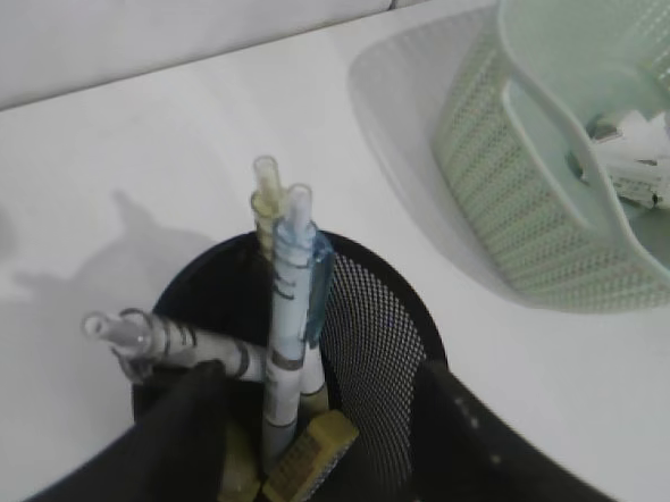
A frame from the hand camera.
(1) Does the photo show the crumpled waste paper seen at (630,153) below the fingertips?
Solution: no
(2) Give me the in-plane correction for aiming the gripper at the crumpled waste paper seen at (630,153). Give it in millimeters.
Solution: 172 right / 16 up
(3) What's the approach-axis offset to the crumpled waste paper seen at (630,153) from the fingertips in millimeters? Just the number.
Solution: 207
